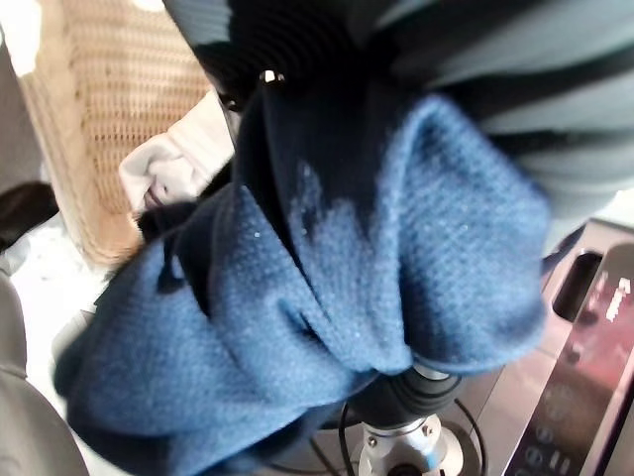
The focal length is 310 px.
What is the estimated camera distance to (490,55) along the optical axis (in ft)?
0.172

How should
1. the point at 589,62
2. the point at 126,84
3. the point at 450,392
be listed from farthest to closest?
the point at 126,84
the point at 450,392
the point at 589,62

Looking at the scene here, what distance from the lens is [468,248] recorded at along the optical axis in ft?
0.217

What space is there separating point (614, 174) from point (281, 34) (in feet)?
0.251

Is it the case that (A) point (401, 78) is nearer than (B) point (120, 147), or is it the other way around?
(A) point (401, 78)

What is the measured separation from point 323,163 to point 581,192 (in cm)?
5.7

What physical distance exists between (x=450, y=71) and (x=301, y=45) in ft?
0.108

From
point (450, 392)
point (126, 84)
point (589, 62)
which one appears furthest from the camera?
point (126, 84)

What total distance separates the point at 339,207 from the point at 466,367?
45 mm

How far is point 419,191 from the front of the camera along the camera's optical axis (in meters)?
0.064

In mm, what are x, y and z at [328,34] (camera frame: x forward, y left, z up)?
(65, -1, 46)

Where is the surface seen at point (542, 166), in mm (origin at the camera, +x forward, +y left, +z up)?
(64, -45, 19)

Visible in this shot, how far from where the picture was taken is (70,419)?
3.26 inches

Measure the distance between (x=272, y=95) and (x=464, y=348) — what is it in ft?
0.234

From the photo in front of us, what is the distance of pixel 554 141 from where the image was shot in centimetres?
6.1

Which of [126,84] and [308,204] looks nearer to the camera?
[308,204]

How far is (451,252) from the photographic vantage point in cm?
6.6

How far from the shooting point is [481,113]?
0.197 feet

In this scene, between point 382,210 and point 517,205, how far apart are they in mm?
29

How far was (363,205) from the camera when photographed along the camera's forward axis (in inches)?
2.48

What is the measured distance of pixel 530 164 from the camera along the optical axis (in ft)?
0.212

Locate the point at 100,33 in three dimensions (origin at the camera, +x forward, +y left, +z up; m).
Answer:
(0.316, 0.228, 0.228)

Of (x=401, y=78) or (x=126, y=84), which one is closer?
(x=401, y=78)
